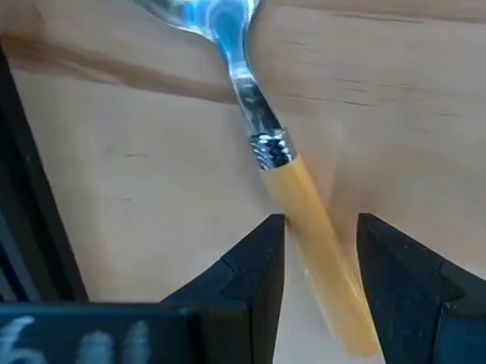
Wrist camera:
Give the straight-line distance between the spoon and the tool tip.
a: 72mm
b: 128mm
a: 72mm

